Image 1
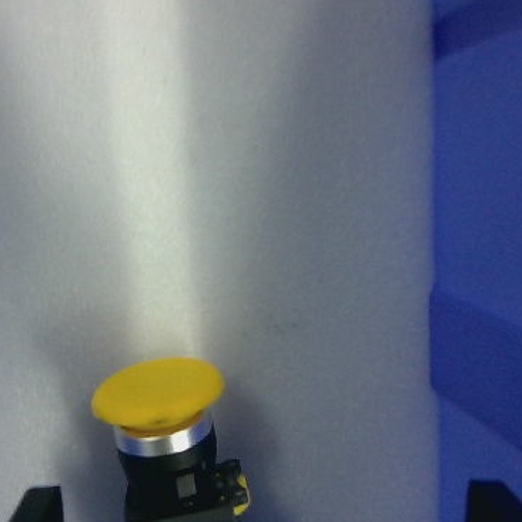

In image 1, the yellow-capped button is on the left.
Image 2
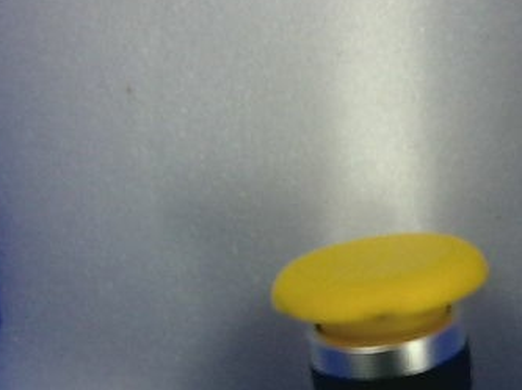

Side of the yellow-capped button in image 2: right.
